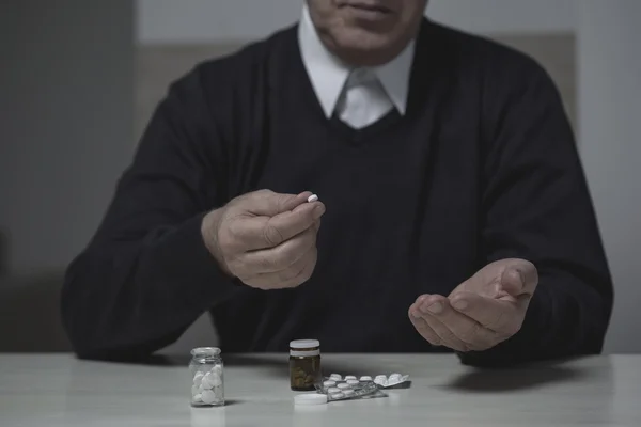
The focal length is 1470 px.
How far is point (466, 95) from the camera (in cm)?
198.8
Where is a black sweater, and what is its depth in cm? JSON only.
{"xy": [374, 200], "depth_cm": 194.6}
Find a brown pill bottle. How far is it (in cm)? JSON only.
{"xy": [305, 364], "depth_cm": 149.5}
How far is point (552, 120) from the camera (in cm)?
194.4
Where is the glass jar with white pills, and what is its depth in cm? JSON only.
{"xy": [206, 377], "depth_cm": 143.6}
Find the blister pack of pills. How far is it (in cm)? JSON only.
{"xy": [348, 388], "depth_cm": 146.6}
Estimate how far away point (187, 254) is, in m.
1.629
